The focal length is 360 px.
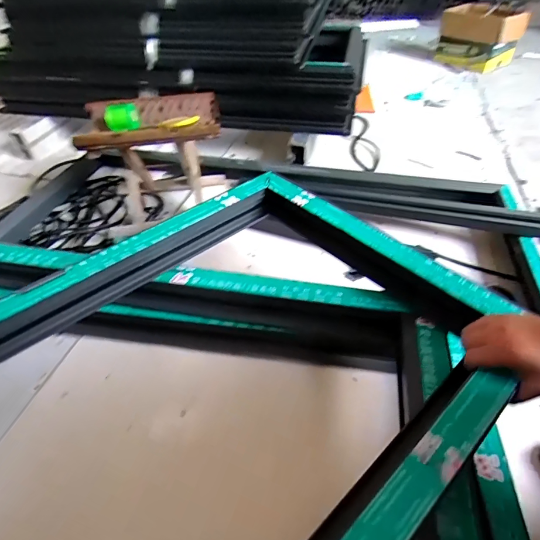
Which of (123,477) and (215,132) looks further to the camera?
(215,132)

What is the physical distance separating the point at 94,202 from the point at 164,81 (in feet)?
1.453

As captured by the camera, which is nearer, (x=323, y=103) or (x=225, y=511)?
(x=225, y=511)

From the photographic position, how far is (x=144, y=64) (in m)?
1.105

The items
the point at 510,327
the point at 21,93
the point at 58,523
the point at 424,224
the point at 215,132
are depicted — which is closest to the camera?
the point at 510,327

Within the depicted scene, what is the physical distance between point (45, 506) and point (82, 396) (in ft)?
0.551

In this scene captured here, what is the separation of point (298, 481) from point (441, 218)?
2.206ft

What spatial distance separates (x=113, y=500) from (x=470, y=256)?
940 mm

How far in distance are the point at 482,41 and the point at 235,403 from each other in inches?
83.35

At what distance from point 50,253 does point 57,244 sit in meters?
0.259

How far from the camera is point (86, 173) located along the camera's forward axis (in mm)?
1204

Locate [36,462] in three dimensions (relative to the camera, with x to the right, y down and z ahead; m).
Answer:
(-0.367, 0.303, 0.566)

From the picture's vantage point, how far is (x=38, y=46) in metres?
1.157

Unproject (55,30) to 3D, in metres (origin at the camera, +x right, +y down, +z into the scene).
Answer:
(-0.664, -0.740, 1.115)

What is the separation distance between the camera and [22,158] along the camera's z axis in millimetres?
1308

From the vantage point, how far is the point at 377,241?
0.616m

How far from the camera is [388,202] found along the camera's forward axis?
94.2cm

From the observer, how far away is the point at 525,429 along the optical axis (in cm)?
58.9

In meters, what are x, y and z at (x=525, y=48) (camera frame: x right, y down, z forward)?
(1.352, -1.169, 1.908)

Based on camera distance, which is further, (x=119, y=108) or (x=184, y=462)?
(x=119, y=108)

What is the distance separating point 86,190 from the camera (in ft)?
3.771

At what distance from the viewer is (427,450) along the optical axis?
379 mm

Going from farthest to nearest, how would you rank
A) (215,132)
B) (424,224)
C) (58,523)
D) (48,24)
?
1. (48,24)
2. (424,224)
3. (215,132)
4. (58,523)
